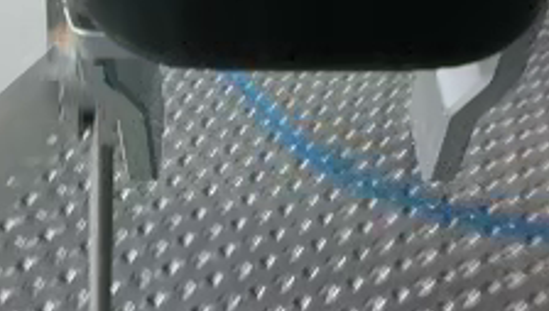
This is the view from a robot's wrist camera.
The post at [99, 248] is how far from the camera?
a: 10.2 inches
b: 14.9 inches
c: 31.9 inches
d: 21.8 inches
a
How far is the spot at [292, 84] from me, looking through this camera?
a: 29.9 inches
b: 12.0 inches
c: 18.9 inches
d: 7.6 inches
c
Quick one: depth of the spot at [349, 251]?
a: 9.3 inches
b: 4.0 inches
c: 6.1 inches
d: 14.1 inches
d
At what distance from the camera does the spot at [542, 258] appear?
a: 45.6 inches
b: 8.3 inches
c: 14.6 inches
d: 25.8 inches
c
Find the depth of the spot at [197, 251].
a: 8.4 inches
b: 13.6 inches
b
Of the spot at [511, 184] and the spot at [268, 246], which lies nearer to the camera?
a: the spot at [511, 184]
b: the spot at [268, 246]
b
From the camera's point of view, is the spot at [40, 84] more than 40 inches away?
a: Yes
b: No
b
